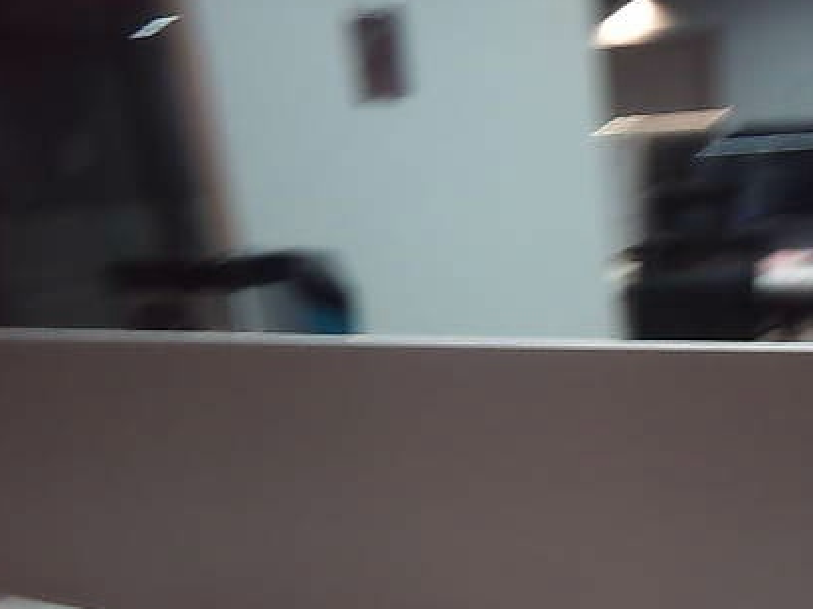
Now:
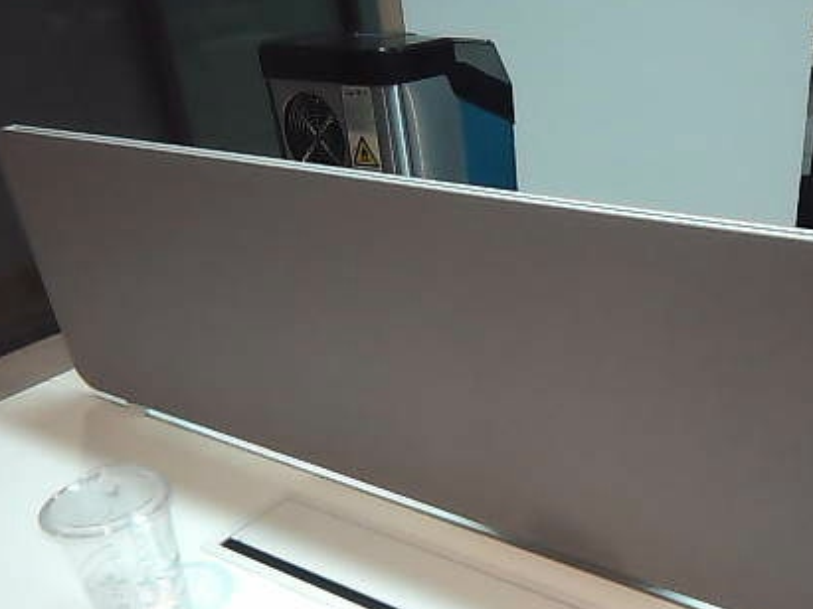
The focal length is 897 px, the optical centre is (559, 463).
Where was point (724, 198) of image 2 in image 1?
hidden
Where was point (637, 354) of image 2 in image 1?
[502, 463]
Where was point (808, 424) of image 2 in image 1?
[655, 504]
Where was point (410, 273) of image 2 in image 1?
[285, 416]
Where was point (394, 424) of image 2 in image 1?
[269, 569]
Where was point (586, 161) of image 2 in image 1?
hidden
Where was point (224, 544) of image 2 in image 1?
out of view
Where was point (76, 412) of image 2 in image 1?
out of view
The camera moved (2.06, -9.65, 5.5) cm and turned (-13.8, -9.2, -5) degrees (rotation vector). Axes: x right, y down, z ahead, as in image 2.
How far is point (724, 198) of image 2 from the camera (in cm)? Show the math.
In image 1: hidden, so can't triangulate
Depth by eye ~ 197.7 cm
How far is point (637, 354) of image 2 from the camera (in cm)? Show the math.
In image 1: (502, 463)
Lens distortion: small
Without the rotation = (502, 463) rotated by (13.8, 9.2, 5) degrees = (657, 243)
Disparity in y = 243 - 354 = -111 px
Pixels from centre = 243 - 463 = -220 px
Depth = (focal length * move down - pixels from centre * move ahead) / disparity = (897 * (-9.65) - (-220) * 5.5) / (-111) = (-8656.05 - (-1210)) / (-111) = -7446.05 / (-111) = 67.1 cm
